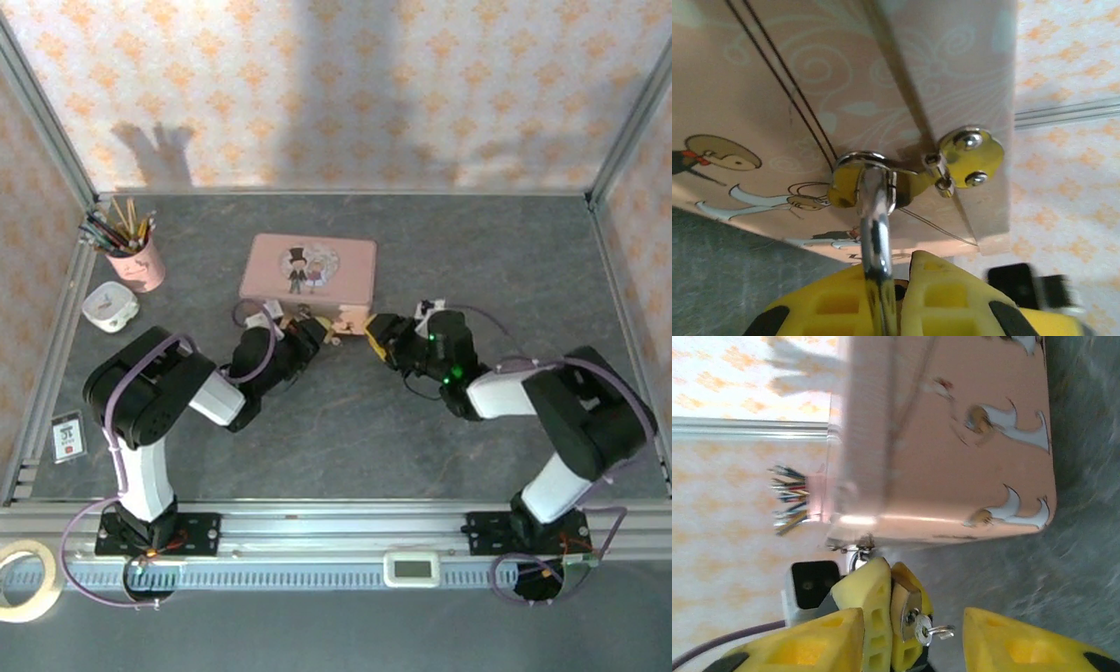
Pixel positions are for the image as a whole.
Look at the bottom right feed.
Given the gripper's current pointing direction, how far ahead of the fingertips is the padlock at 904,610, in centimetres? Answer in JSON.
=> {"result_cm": 4.7}
